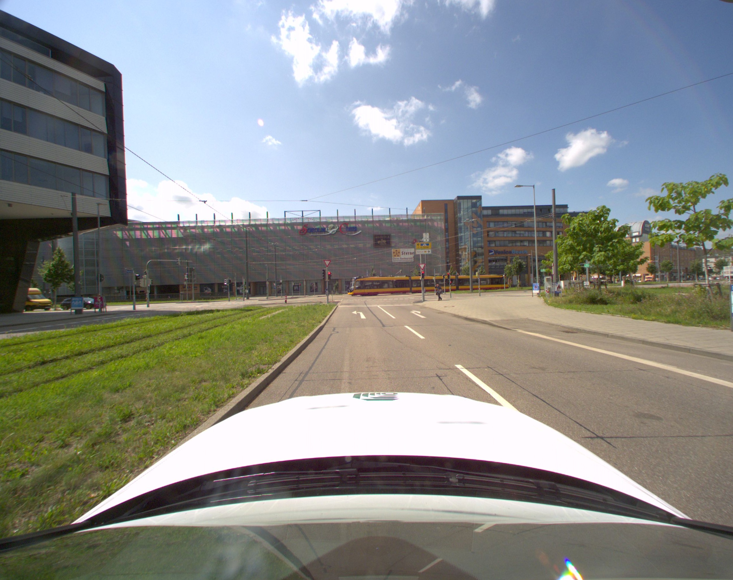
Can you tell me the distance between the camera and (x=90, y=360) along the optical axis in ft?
19.4

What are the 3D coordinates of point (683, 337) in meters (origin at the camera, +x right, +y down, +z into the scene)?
(7.99, 1.24, 7.01)

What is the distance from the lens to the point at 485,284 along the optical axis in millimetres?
59191

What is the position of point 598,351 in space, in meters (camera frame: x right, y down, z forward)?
(5.17, 1.42, 6.25)

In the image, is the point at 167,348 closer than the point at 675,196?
Yes

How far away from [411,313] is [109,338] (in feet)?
43.3

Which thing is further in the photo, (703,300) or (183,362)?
(703,300)

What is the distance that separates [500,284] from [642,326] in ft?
180

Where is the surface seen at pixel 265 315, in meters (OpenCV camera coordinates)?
(-6.26, 1.55, 16.20)

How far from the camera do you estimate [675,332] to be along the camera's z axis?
7627 mm

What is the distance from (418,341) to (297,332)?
11.9 feet

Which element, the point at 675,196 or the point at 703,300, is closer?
the point at 703,300

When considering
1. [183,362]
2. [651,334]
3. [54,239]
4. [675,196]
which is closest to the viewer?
[183,362]

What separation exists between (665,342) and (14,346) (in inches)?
703

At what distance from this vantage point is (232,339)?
7.83m

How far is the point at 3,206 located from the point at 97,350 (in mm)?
25580

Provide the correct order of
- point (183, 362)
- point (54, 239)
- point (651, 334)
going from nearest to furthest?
point (183, 362)
point (651, 334)
point (54, 239)

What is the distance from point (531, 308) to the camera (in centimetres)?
1512

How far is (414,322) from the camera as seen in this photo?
1219 centimetres

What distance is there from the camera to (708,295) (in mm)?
10284

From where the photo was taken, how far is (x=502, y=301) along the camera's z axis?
20450mm

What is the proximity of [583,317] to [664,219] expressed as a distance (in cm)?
560

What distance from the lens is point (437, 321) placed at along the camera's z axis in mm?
12331
